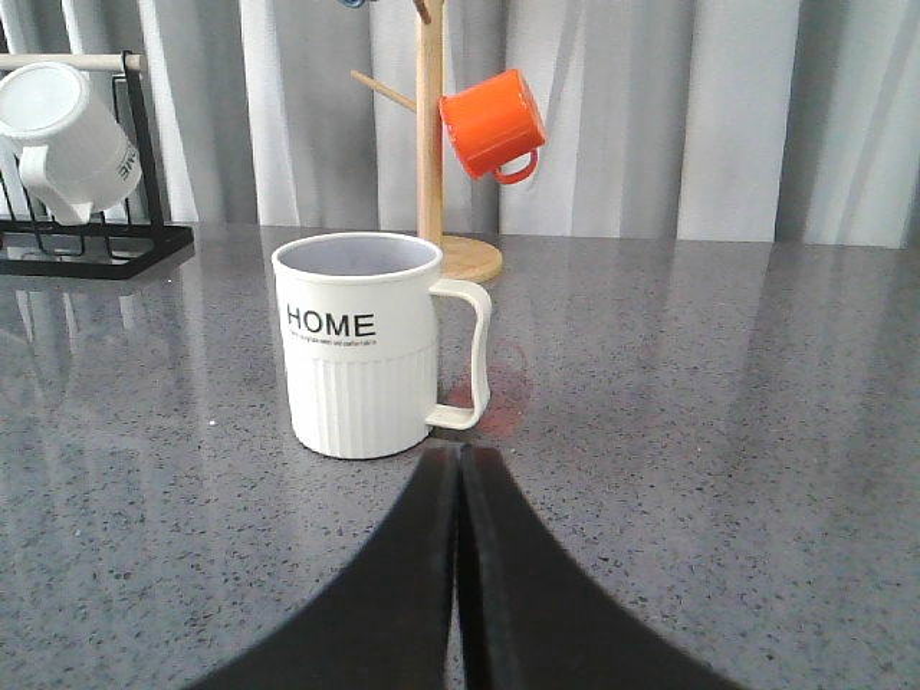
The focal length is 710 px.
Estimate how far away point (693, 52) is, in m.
0.673
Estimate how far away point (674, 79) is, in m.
0.696
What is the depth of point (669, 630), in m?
0.252
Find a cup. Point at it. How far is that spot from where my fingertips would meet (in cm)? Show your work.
Where the fingertips would meet: at (473, 522), depth: about 11.7 cm
Cup: at (355, 291), depth: about 31.1 cm
Ahead = object depth - fingertip depth = 31.1 - 11.7 = 19.4 cm
Right of the fingertips: about -4.7 cm
Down from the fingertips: about -4.8 cm
Straight-line distance = sqrt(ahead^2 + right^2 + down^2) = sqrt(19.4^2 + (-4.7)^2 + (-4.8)^2) = 20.5 cm
